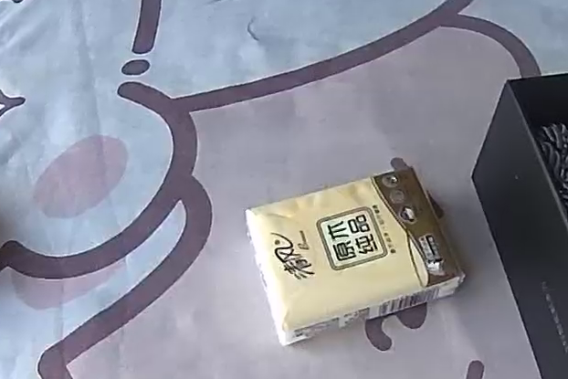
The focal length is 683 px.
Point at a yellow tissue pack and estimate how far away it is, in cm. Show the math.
Location: (354, 255)
Opposite edges: (262, 278), (440, 224)
Size in pixels = sqrt((440 - 262)^2 + (278 - 224)^2) = 186 px
True size ≈ 7.4 cm
Depth = focal length * true size / size in pixels = 683 * 7.4 / 186 = 27.2 cm
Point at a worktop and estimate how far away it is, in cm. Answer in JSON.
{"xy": [276, 13], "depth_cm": 36.0}
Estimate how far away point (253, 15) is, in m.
0.358
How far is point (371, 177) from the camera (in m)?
0.284
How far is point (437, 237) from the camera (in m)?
0.272
